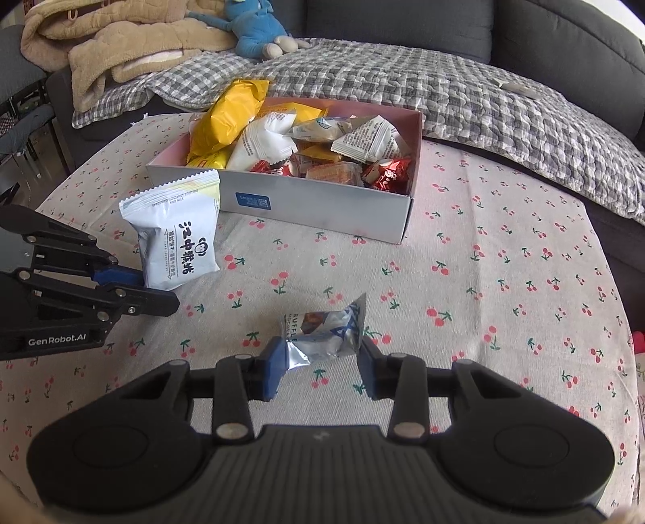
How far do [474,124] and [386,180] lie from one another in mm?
216

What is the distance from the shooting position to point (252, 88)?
0.855ft

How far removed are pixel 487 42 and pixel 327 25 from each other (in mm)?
473

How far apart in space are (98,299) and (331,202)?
168 millimetres

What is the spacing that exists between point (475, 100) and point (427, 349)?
0.356 metres

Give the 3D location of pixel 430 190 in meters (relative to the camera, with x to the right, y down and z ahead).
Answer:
(0.111, -0.084, 0.280)

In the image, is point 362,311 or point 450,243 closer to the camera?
point 362,311

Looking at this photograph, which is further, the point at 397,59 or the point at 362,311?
the point at 397,59

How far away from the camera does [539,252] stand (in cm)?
22.8

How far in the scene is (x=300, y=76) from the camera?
0.401 m

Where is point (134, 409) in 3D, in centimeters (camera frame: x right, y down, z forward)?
(-4.4, 3.2, 5.6)

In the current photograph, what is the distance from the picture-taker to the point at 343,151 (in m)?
0.268

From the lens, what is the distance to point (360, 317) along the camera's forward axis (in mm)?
151

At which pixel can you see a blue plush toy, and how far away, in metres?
(257, 28), 0.563 metres

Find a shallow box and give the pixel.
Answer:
(322, 203)

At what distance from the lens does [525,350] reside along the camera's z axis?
168 mm

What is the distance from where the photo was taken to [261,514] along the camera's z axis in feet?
0.109

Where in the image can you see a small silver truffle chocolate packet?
(322, 333)

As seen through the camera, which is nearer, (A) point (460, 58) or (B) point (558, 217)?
(B) point (558, 217)

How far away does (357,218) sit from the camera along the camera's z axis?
221mm

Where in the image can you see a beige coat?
(100, 44)
